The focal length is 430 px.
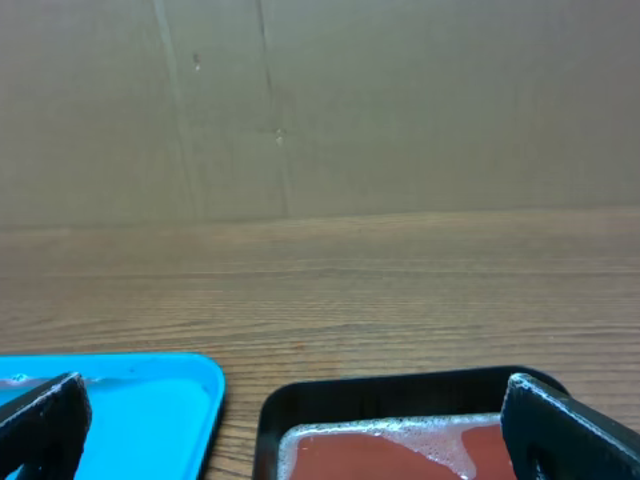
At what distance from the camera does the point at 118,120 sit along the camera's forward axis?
63.3cm

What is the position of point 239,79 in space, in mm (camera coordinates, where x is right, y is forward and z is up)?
(-111, 583, 220)

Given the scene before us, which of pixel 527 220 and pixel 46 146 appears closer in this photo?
pixel 527 220

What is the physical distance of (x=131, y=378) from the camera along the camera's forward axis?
36.6 cm

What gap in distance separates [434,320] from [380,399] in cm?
13.0

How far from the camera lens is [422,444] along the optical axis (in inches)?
11.07

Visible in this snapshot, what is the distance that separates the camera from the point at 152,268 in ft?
1.807

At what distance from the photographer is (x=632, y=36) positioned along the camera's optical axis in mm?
500

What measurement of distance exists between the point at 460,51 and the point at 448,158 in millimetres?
131

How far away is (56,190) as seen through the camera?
0.699m

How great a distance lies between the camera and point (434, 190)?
23.82 inches

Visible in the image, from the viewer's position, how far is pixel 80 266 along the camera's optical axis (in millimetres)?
581

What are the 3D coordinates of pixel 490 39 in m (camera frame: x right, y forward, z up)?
(0.201, 0.521, 0.238)

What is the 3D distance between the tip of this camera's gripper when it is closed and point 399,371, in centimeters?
27.1

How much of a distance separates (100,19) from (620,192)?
0.728 metres

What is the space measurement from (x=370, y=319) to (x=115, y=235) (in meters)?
0.454

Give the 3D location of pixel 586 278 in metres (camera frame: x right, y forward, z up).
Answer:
(0.261, 0.440, -0.037)

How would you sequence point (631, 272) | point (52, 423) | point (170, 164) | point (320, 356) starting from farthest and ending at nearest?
point (170, 164)
point (631, 272)
point (320, 356)
point (52, 423)

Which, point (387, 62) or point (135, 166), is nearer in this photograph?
point (387, 62)

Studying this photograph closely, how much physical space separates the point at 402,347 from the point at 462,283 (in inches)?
4.63

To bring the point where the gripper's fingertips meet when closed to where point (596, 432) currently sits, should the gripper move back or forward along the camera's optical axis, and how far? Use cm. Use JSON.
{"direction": "back", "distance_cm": 2.5}

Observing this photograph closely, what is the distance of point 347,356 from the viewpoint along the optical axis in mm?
369

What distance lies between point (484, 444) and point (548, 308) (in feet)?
0.574

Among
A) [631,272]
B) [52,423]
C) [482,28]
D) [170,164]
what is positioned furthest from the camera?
[170,164]

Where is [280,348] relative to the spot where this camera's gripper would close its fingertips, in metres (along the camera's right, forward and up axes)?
(-0.030, 0.291, -0.063)

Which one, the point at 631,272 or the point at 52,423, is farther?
the point at 631,272

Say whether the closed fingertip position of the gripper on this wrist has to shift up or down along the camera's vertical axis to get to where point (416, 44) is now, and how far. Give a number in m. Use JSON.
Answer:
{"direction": "up", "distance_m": 0.274}
